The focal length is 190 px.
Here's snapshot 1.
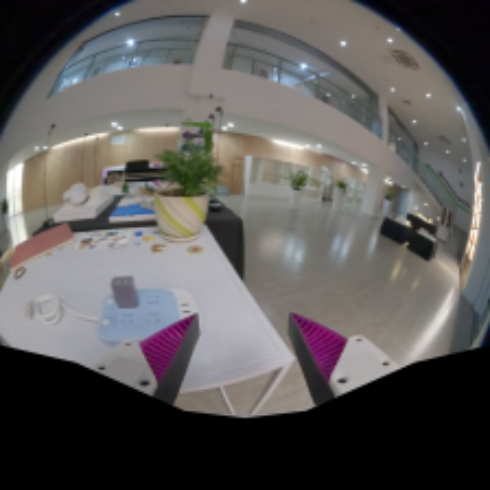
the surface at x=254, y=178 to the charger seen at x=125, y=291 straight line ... 5.68 m.
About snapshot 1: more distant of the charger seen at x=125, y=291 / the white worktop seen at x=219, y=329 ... The white worktop.
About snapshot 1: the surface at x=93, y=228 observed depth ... 0.66 m.
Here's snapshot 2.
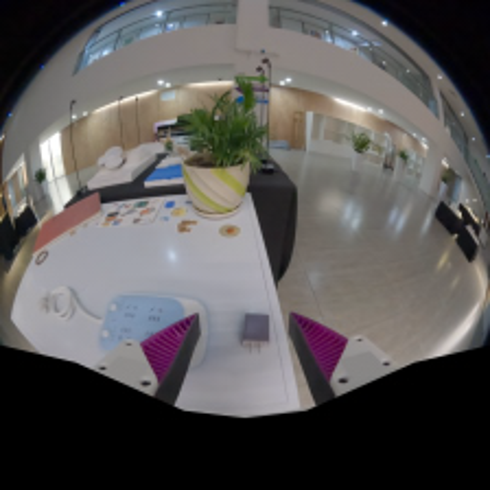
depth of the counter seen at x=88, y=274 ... 0.32 m.
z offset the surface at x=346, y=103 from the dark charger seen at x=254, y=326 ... 3.50 m.
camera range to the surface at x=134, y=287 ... 0.32 m.
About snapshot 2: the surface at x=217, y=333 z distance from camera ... 0.27 m.
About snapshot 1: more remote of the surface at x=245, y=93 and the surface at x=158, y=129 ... The surface at x=158, y=129.
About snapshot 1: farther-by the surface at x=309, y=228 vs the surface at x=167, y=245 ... 3.11 m.
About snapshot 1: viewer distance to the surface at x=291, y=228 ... 3.49 m.
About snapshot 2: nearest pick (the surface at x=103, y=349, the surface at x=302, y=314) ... The surface at x=103, y=349.
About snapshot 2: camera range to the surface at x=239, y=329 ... 0.28 m.
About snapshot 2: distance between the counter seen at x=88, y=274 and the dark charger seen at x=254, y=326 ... 0.39 m.
